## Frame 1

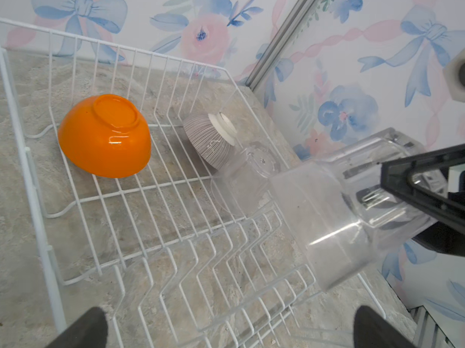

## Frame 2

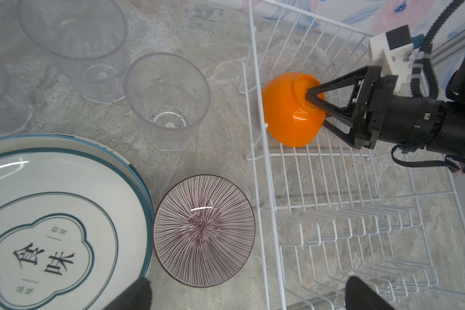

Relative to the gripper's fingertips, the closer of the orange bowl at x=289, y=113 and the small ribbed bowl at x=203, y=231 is the small ribbed bowl.
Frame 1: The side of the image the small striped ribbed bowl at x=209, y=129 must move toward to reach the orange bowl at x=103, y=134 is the left.
